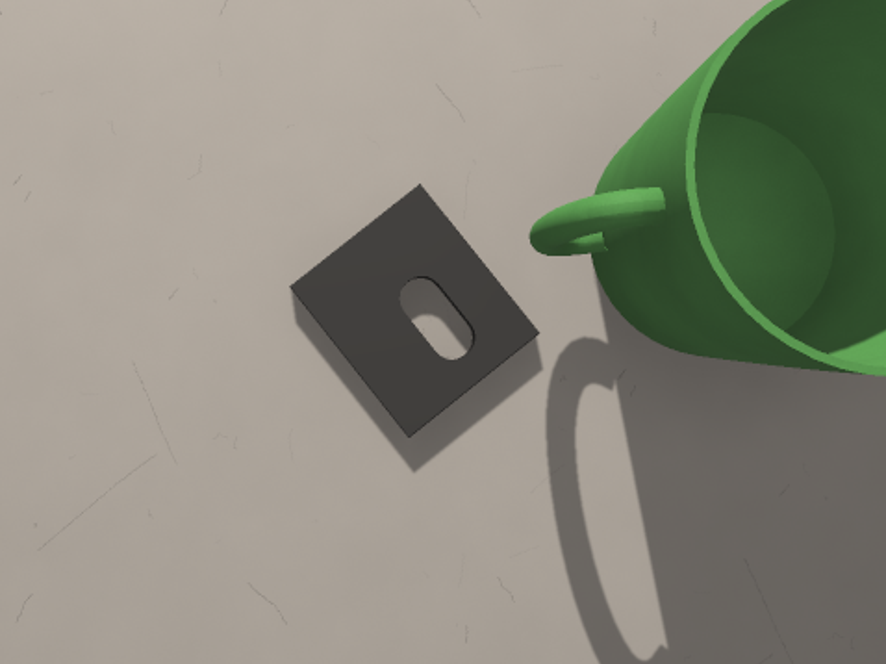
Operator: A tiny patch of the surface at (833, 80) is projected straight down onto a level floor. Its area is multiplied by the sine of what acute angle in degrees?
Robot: approx. 2°
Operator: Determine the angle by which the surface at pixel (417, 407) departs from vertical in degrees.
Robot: approx. 90°
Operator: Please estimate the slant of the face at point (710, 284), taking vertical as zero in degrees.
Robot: approx. 1°
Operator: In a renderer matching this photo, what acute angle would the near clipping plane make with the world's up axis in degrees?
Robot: approx. 85°
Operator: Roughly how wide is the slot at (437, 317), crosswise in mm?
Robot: approx. 16 mm
